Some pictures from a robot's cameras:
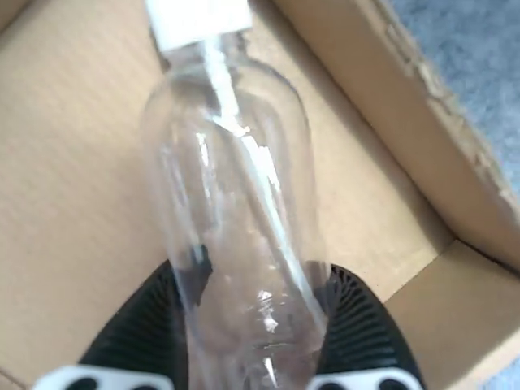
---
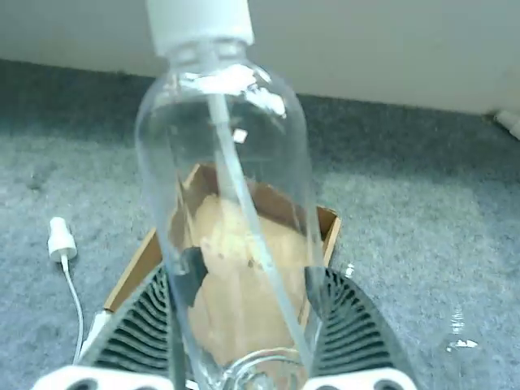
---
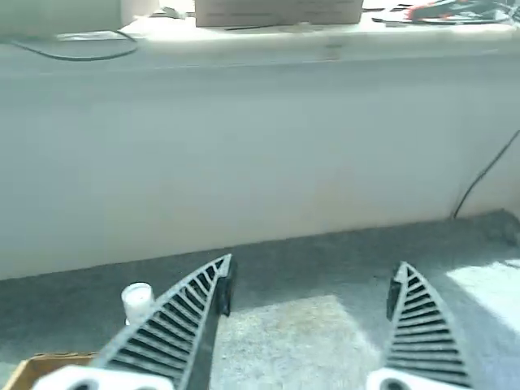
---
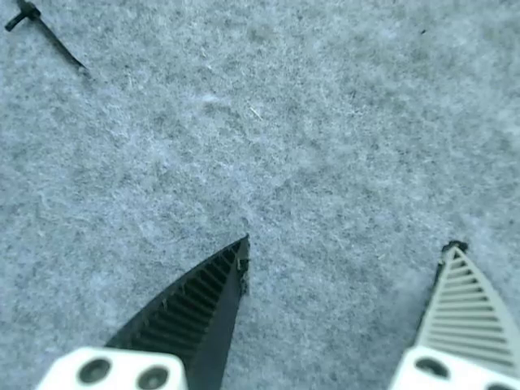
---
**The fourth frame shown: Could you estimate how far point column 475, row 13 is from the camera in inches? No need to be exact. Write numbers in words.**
Five inches.

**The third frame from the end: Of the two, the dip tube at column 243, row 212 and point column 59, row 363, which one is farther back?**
Point column 59, row 363.

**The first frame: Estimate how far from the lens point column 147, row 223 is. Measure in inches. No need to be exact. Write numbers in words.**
Four inches.

